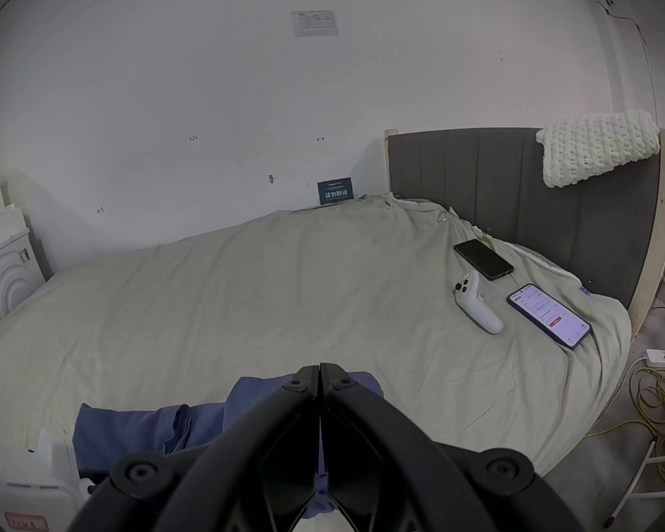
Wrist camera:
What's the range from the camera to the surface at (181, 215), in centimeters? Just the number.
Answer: 111.4
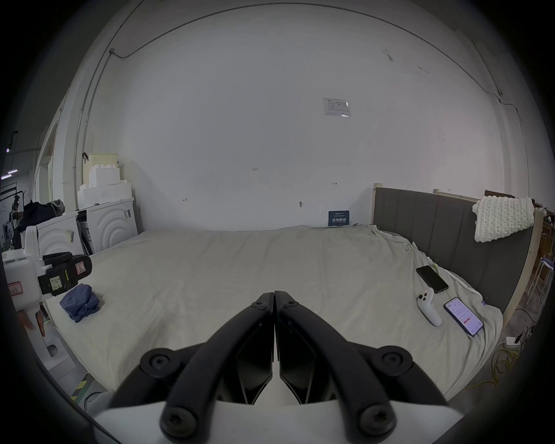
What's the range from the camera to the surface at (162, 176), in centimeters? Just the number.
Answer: 123.6
